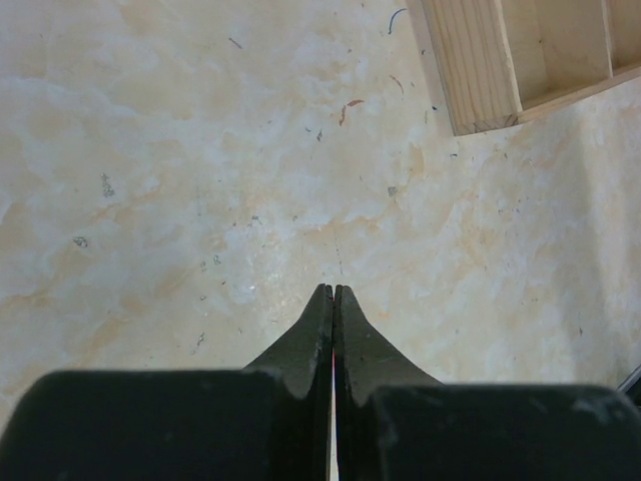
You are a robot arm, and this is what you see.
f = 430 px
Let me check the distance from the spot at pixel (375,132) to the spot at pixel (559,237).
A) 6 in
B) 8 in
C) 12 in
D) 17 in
B) 8 in
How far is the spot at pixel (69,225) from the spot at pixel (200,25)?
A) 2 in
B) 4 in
B) 4 in
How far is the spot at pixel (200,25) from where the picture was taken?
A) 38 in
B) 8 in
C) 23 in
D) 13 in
B) 8 in
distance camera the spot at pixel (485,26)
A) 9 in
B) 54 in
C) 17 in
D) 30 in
A) 9 in
